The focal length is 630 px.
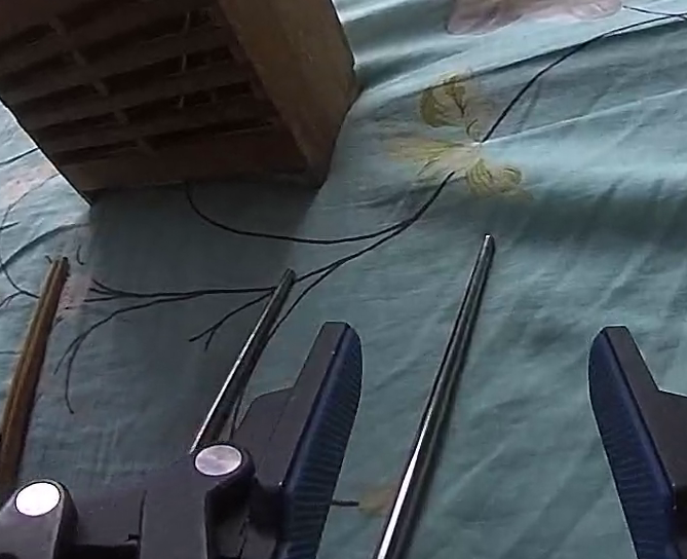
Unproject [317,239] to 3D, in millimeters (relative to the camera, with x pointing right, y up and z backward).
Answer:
(-9, 13, -218)

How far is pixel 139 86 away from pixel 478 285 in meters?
0.143

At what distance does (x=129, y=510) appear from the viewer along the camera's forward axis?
0.082m

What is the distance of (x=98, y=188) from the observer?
11.50 inches

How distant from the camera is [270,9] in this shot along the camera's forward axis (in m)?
0.201

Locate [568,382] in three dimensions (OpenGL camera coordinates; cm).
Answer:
(5.6, -2.7, -15.3)

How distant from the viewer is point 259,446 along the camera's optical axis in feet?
0.296

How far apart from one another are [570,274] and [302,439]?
107mm

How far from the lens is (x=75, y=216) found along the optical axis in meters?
0.300

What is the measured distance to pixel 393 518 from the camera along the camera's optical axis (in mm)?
154

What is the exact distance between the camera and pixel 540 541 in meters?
0.134

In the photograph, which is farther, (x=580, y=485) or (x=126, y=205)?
(x=126, y=205)

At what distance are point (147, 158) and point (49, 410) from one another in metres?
0.112

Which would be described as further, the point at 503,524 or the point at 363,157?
the point at 363,157

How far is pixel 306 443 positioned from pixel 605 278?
0.109 m

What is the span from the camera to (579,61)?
0.696 ft

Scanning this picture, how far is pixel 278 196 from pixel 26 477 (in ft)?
0.496

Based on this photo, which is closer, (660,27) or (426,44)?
(660,27)

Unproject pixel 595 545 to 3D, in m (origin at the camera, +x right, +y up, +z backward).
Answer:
(0.053, -0.063, -0.128)

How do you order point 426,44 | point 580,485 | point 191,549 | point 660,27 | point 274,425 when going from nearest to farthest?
point 191,549, point 274,425, point 580,485, point 660,27, point 426,44

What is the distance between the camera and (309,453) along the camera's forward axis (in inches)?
3.54

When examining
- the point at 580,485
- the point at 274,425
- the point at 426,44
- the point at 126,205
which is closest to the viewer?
the point at 274,425

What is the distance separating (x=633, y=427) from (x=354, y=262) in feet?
0.426
